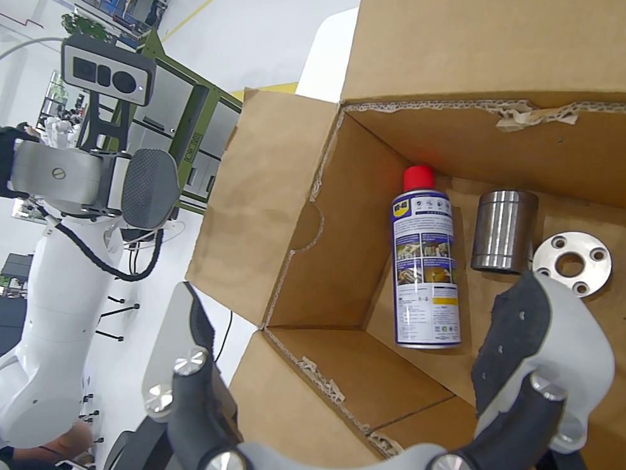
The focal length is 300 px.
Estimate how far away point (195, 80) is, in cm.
142.8
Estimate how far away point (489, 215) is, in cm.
27.3
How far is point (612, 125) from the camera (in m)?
0.143
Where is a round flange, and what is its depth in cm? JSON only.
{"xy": [573, 261], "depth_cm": 25.7}
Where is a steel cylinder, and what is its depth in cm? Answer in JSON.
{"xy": [504, 230], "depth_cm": 26.3}
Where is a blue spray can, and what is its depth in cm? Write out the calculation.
Pixel: (426, 268)
Opposite edges: (417, 166), (428, 348)
Apparent size = √((428 − 417)² + (348 − 166)²) = 182 px
Physical size ≈ 18.9 cm
Distance = focal length × physical size / apparent size = 300 × 18.9 / 182 = 31.2 cm
